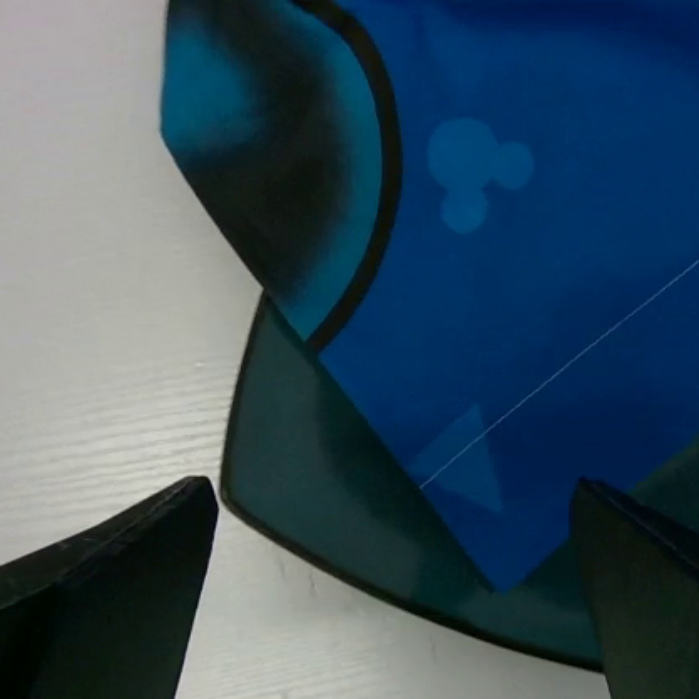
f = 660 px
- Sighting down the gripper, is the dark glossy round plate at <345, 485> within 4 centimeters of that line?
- No.
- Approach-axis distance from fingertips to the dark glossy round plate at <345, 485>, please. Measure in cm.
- 3.9 centimeters.
